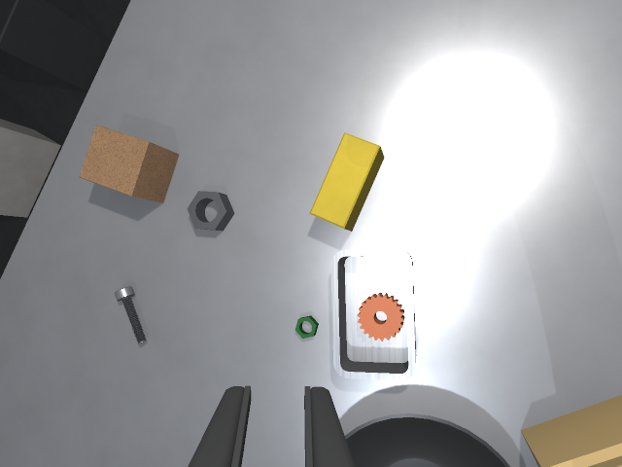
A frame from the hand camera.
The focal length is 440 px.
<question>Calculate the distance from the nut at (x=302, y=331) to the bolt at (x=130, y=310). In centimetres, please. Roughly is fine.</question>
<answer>19 cm</answer>
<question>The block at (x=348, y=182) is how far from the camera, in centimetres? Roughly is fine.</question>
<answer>The camera is 38 cm from the block at (x=348, y=182).</answer>
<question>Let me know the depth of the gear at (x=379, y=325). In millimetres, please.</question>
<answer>I'd estimate 393 mm.</answer>
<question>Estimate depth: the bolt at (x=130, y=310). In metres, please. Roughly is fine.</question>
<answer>Looks like 0.47 m.</answer>
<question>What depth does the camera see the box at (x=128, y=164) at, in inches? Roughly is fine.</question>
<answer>The box at (x=128, y=164) sits about 17 in away.</answer>
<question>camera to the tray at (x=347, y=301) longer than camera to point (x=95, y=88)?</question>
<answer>No.</answer>
